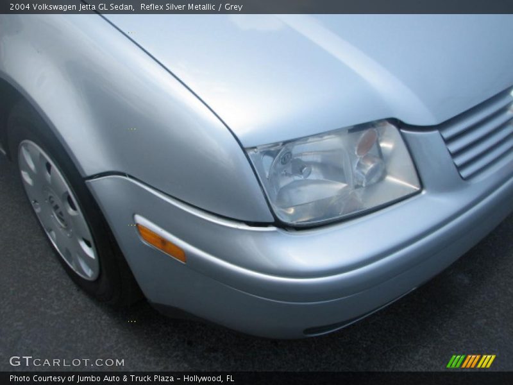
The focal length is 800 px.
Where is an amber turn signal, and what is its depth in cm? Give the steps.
Pixel: (161, 244)
Edge pixels: (137, 227), (186, 260)
Apparent size = sqrt((186 - 137)**2 + (260 - 227)**2) = 59 px
Physical size ~ 13.3 cm
Depth = focal length * physical size / apparent size = 800 * 13.3 / 59 = 180.3 cm
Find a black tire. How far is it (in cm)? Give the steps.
Pixel: (103, 239)
Edge pixels: (18, 102), (128, 304)
Apparent size = sqrt((128 - 18)**2 + (304 - 102)**2) = 230 px
Physical size ~ 57.2 cm
Depth = focal length * physical size / apparent size = 800 * 57.2 / 230 = 199.0 cm
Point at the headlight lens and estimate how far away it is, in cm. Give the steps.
Pixel: (335, 173)
Edge pixels: (262, 183), (412, 162)
Apparent size = sqrt((412 - 262)**2 + (183 - 162)**2) = 151 px
Physical size ~ 33.6 cm
Depth = focal length * physical size / apparent size = 800 * 33.6 / 151 = 178.0 cm
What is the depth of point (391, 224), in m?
1.758
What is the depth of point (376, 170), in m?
1.810
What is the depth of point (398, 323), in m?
2.219
